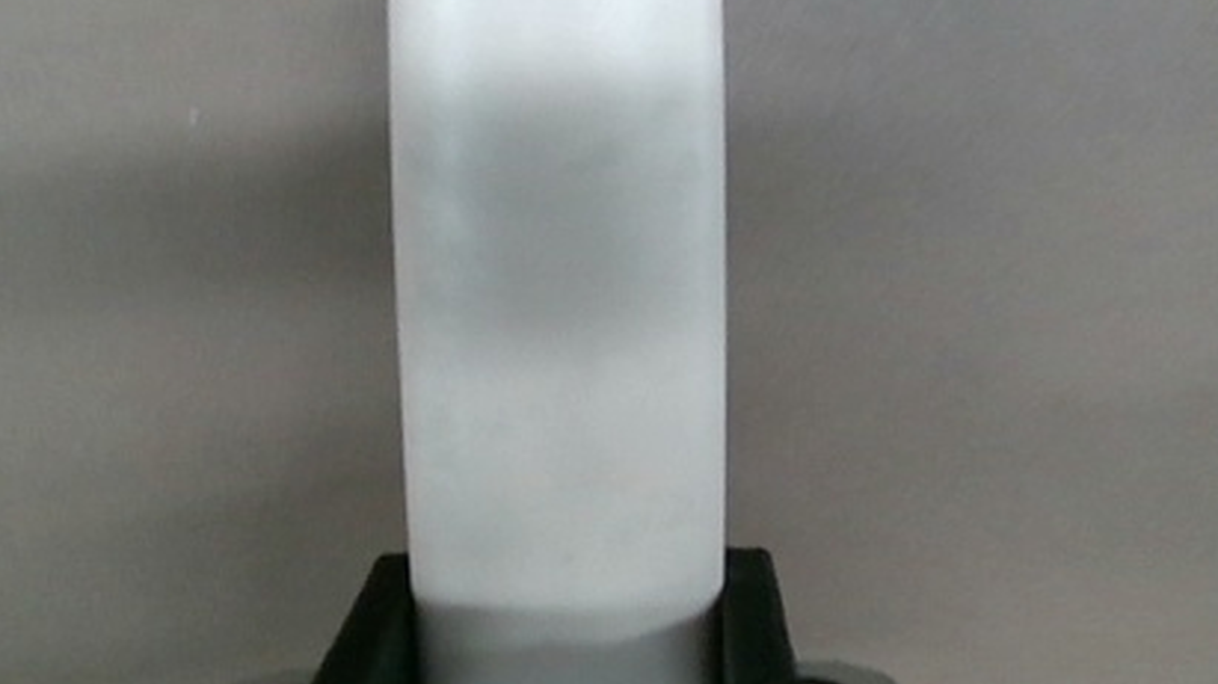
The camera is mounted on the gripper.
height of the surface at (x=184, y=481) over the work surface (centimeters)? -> approximately 0.0 cm
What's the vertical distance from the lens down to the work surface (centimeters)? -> approximately 20.2 cm
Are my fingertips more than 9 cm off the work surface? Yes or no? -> no
